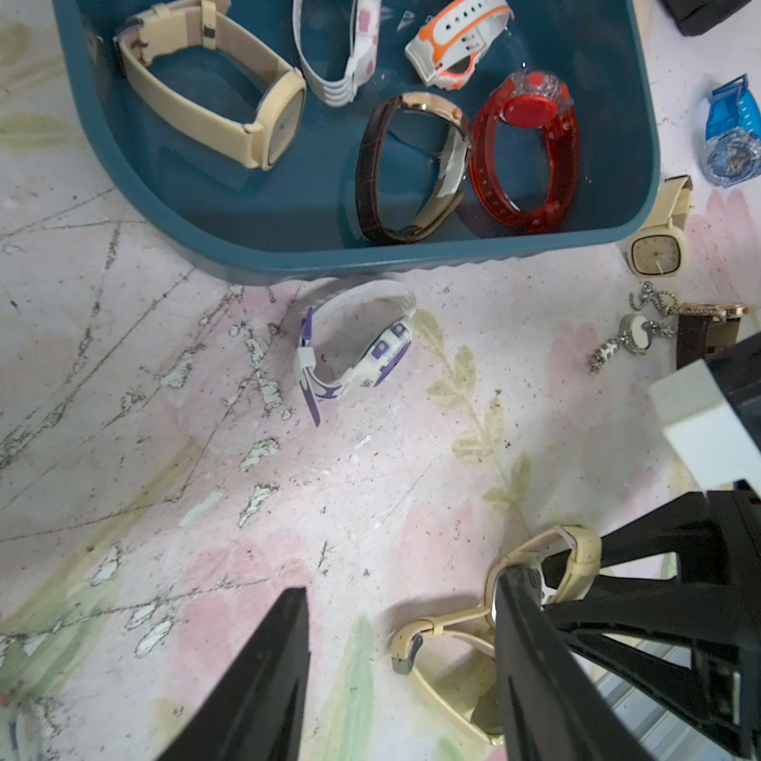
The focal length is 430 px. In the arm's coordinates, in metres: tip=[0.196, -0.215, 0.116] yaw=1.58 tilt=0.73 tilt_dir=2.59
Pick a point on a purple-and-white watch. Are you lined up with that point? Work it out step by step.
Purple-and-white watch: at (371, 368)
Where the gripper would land if lowered straight down: (299, 523)
Error right in the image ≈ 0.022 m
Error up in the image ≈ 0.062 m
Image right, in the arm's axes = (cos(yaw), sin(yaw)) = (cos(1.58), sin(1.58)) = (-0.009, 1.000)
Image up, in the arm's axes = (-sin(yaw), cos(yaw)) = (-1.000, -0.009)
Move = error right × image right + error up × image up = 0.022 × (-0.009, 1.000) + 0.062 × (-1.000, -0.009) = (-0.062, 0.021) m
New position = tip + move = (0.196, -0.215) + (-0.062, 0.021) = (0.134, -0.194) m
Distance to move = √((-0.062)² + 0.021²) = 0.065 m
Lined up (within 0.02 m)? 0.065 ≥ 0.02, so no
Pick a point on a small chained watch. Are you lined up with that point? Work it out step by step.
Small chained watch: at (637, 328)
Where the gripper would land if lowered straight down: (299, 523)
Error right in the image ≈ 0.222 m
Error up in the image ≈ 0.103 m
Image right, in the arm's axes = (cos(yaw), sin(yaw)) = (cos(1.58), sin(1.58)) = (-0.009, 1.000)
Image up, in the arm's axes = (-sin(yaw), cos(yaw)) = (-1.000, -0.009)
Move = error right × image right + error up × image up = 0.222 × (-0.009, 1.000) + 0.103 × (-1.000, -0.009) = (-0.105, 0.221) m
New position = tip + move = (0.196, -0.215) + (-0.105, 0.221) = (0.091, 0.006) m
Distance to move = √((-0.105)² + 0.221²) = 0.245 m
Lined up (within 0.02 m)? 0.245 ≥ 0.02, so no
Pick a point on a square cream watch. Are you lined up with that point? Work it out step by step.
Square cream watch: at (654, 249)
Where the gripper would land if lowered straight down: (299, 523)
Error right in the image ≈ 0.223 m
Error up in the image ≈ 0.150 m
Image right, in the arm's axes = (cos(yaw), sin(yaw)) = (cos(1.58), sin(1.58)) = (-0.009, 1.000)
Image up, in the arm's axes = (-sin(yaw), cos(yaw)) = (-1.000, -0.009)
Move = error right × image right + error up × image up = 0.223 × (-0.009, 1.000) + 0.150 × (-1.000, -0.009) = (-0.152, 0.222) m
New position = tip + move = (0.196, -0.215) + (-0.152, 0.222) = (0.044, 0.007) m
Distance to move = √((-0.152)² + 0.222²) = 0.269 m
Lined up (within 0.02 m)? 0.269 ≥ 0.02, so no
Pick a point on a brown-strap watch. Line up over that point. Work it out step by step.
Brown-strap watch: at (413, 101)
Where the gripper would land if lowered straight down: (299, 523)
Error right in the image ≈ 0.035 m
Error up in the image ≈ 0.173 m
Image right, in the arm's axes = (cos(yaw), sin(yaw)) = (cos(1.58), sin(1.58)) = (-0.009, 1.000)
Image up, in the arm's axes = (-sin(yaw), cos(yaw)) = (-1.000, -0.009)
Move = error right × image right + error up × image up = 0.035 × (-0.009, 1.000) + 0.173 × (-1.000, -0.009) = (-0.173, 0.033) m
New position = tip + move = (0.196, -0.215) + (-0.173, 0.033) = (0.023, -0.182) m
Distance to move = √((-0.173)² + 0.033²) = 0.176 m
Already lined up (within 0.02 m)? 0.176 ≥ 0.02, so no
